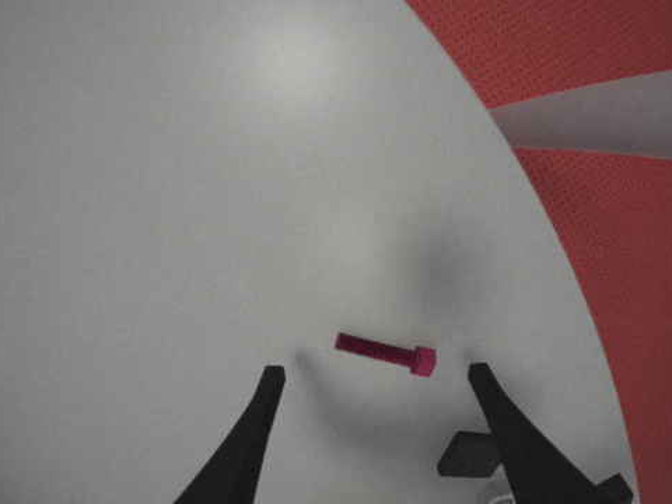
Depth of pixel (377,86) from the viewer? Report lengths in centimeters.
15.3 cm
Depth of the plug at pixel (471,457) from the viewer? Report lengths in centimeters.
19.8 cm
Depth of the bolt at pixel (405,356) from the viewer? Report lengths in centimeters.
18.0 cm
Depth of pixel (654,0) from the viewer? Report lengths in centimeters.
69.8 cm
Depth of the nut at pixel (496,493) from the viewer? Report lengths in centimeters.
21.0 cm
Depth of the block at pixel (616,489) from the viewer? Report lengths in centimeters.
21.1 cm
